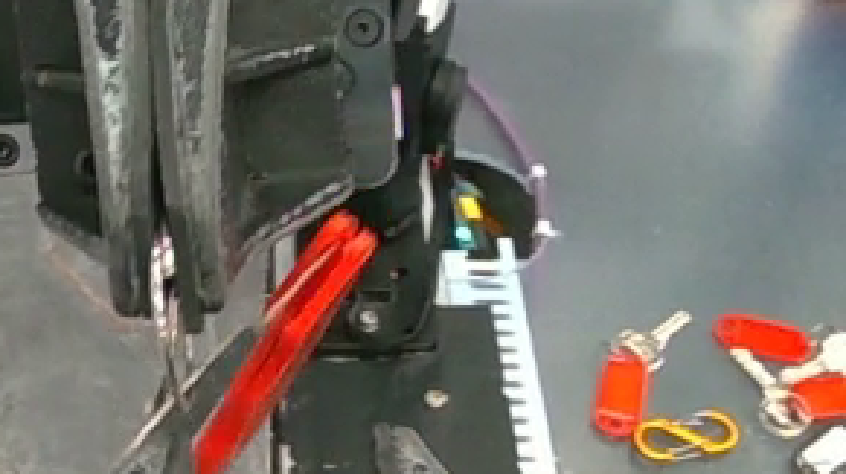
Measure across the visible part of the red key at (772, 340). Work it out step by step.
Real span ≈ 5.1 cm
Opposite edges: (713, 329), (813, 348)
Apparent span = sqrt((813 - 713)^2 + (348 - 329)^2) = 102 px
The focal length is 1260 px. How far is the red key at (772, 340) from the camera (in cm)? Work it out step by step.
Distance = focal length * real span / apparent span = 1260 * 5.1 / 102 = 63.0 cm
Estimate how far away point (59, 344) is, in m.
0.625
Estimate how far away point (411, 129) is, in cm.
56.3
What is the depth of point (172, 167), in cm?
14.2
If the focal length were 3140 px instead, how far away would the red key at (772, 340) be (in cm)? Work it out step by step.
Distance = focal length * real span / apparent span = 3140 * 5.1 / 102 = 157.0 cm
